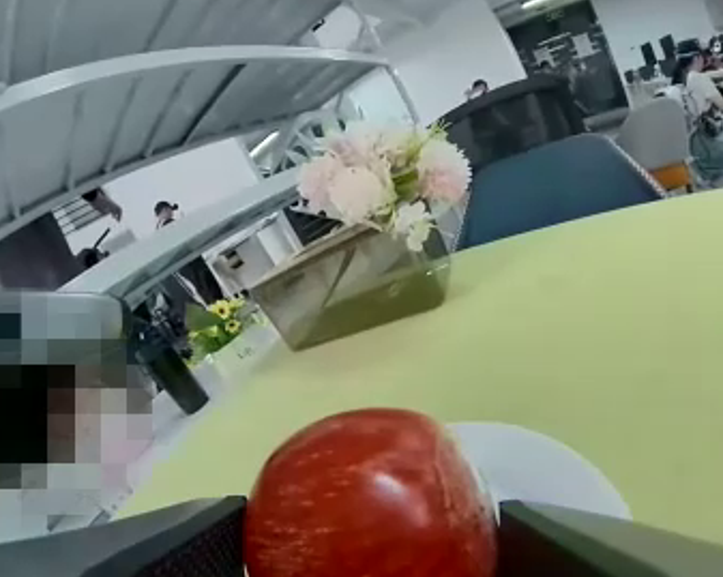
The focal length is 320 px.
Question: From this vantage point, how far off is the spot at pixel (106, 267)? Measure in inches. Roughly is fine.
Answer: It's about 20 in away.

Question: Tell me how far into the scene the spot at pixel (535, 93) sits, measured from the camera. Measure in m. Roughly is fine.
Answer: Close to 0.75 m.

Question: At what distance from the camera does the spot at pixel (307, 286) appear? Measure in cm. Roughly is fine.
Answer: 35 cm from the camera.

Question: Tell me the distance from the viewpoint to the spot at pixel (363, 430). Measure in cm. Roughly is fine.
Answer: Roughly 7 cm.

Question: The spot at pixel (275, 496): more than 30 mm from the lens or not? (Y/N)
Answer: Y

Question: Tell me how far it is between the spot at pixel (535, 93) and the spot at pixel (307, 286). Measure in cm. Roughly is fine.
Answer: The distance is about 83 cm.

